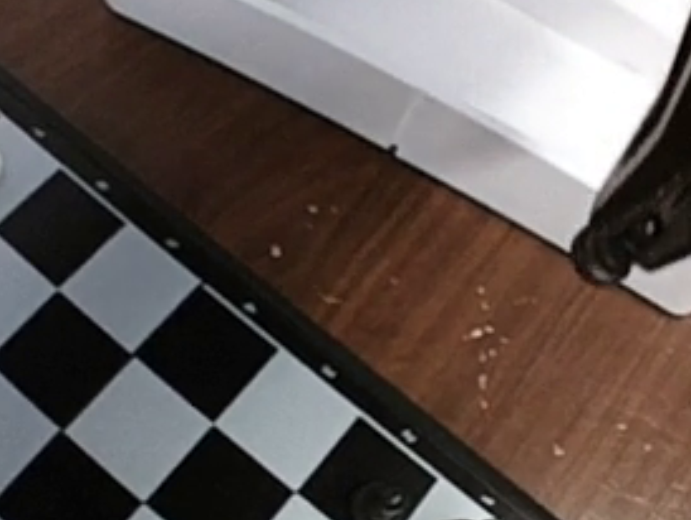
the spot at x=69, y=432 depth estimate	9.3 in
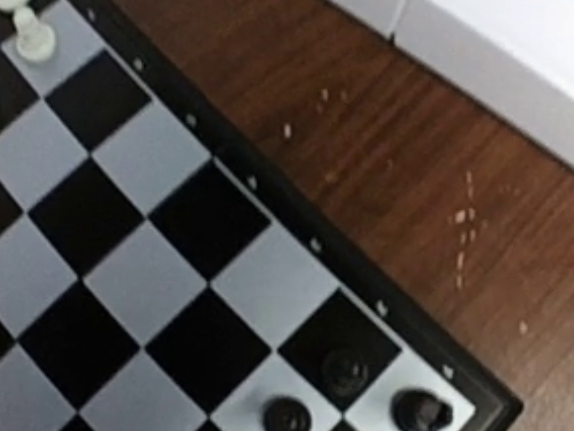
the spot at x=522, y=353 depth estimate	9.7 in
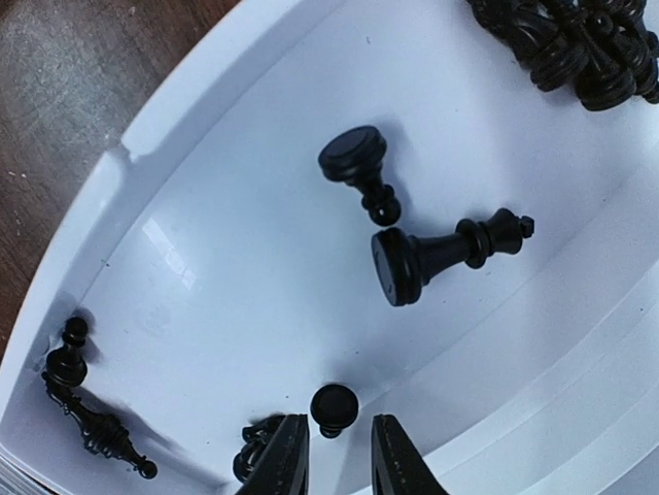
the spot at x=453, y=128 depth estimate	3.3 in
